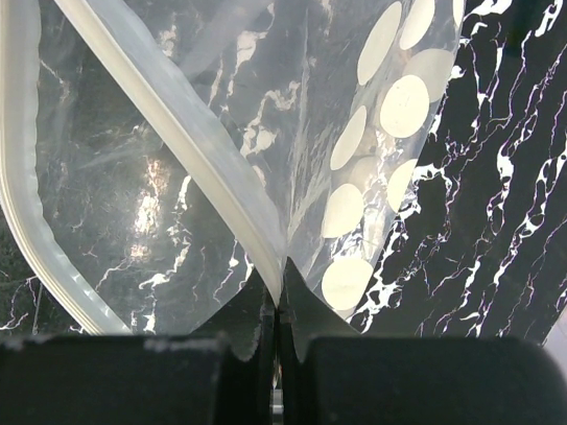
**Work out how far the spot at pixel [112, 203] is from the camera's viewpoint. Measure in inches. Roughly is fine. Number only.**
11

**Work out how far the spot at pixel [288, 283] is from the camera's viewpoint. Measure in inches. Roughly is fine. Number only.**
4

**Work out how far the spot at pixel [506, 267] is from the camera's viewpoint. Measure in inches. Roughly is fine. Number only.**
16

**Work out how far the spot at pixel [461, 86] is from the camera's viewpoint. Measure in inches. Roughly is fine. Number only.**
12

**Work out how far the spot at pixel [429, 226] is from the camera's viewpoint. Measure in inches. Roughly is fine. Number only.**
14

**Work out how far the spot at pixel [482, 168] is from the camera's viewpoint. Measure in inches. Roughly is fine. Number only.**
14

